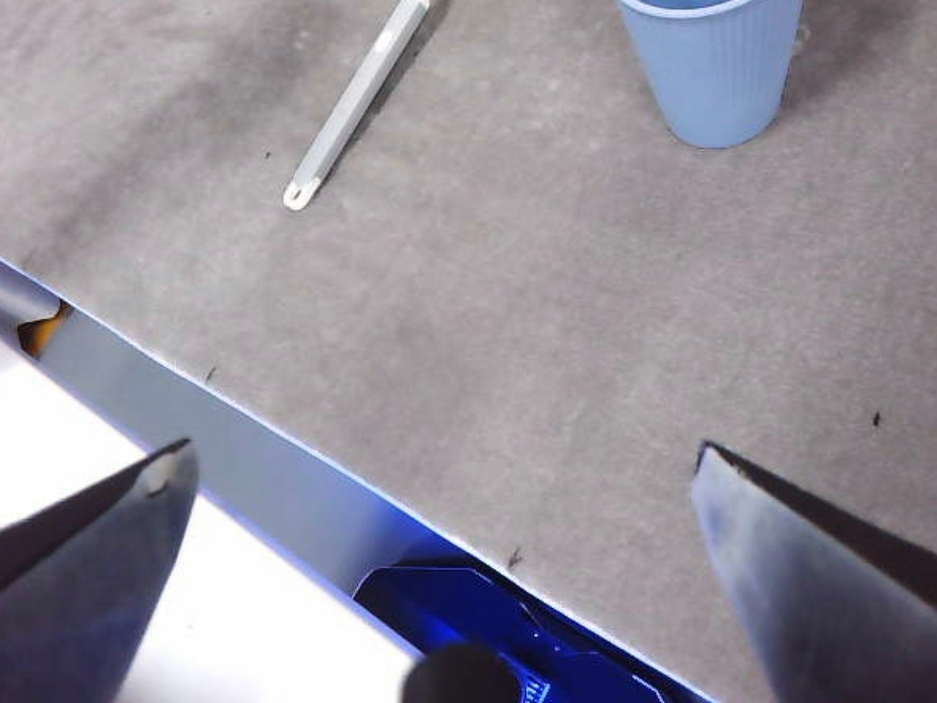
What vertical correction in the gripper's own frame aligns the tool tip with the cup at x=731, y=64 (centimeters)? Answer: up by 6.4
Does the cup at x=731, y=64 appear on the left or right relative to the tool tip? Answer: right
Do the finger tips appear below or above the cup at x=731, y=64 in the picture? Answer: below
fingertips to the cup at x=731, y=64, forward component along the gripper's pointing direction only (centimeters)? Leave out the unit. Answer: 20.0
